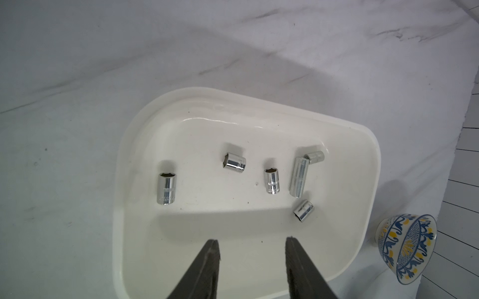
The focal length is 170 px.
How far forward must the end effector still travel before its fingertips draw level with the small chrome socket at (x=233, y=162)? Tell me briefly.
93 millimeters along the approach axis.
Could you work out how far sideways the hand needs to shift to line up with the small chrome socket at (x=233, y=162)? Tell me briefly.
Just about 12 millimeters left.
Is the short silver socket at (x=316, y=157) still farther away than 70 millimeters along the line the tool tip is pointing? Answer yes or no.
yes
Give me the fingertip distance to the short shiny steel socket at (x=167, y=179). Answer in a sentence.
I'd put it at 95 millimeters.
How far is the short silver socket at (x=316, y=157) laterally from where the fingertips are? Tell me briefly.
93 millimeters right or so.
